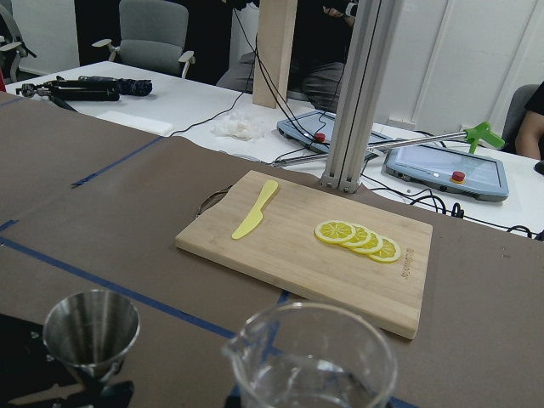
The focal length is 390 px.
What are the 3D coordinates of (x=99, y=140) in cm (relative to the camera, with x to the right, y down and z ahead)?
(-35.7, -12.7, 80.5)

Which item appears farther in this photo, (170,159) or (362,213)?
(170,159)

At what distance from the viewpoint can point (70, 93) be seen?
1.217 m

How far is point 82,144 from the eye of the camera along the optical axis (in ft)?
2.585

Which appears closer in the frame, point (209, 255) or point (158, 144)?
point (209, 255)

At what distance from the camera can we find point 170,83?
1489 millimetres

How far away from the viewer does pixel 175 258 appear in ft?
1.750

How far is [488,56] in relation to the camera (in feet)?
7.165

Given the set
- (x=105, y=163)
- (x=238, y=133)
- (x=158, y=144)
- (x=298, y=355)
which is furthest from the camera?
(x=238, y=133)

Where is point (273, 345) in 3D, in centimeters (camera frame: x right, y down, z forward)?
(0.0, 9.3, 25.6)

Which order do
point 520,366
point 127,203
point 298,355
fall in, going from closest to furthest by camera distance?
point 298,355
point 520,366
point 127,203

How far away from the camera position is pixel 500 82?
2.224 m

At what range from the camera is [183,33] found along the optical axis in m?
2.497

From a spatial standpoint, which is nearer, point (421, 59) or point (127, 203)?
point (127, 203)

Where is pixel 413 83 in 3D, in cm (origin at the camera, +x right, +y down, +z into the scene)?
(85.5, -72.5, 239.4)

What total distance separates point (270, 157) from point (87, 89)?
64.9 centimetres

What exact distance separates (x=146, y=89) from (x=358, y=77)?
0.931 metres

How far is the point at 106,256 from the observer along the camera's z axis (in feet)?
1.722

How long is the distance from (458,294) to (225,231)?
0.331 meters

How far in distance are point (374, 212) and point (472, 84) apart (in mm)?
2035

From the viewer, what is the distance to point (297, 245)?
55.7 cm

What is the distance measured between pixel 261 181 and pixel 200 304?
281 mm

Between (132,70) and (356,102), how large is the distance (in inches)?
48.09
